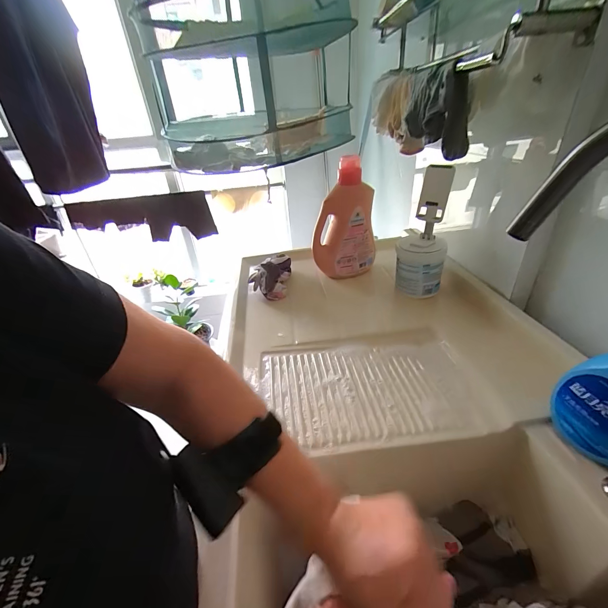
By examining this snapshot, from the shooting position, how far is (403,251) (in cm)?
70.4

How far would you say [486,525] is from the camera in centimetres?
46.2

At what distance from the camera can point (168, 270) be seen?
6.200ft

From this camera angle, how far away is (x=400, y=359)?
1.940ft

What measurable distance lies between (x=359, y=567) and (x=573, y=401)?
1.171 ft

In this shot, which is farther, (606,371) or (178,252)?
(178,252)

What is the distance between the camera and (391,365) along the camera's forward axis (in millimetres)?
571

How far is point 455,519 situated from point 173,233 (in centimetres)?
183.3

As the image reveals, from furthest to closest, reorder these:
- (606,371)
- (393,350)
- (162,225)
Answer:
(162,225), (393,350), (606,371)

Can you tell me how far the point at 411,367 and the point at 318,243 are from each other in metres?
0.413

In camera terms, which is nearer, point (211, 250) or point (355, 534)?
point (355, 534)

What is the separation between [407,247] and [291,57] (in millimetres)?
969

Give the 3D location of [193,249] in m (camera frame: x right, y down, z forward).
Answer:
(-0.673, -0.331, 1.861)

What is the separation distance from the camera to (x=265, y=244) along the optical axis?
2.006 metres

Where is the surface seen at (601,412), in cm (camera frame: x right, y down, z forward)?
(35.9, 13.1, 36.8)

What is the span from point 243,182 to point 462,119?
1.436 metres

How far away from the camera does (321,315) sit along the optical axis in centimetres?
76.4

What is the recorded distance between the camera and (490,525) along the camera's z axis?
0.459 metres

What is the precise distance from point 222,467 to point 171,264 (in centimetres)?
182.2

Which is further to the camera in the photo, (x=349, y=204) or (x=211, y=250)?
(x=211, y=250)

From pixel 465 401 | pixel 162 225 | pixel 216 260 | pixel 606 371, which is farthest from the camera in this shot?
pixel 216 260

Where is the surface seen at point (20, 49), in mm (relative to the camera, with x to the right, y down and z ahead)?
(-790, -710, 851)

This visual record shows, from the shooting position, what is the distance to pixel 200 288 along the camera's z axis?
6.706 ft
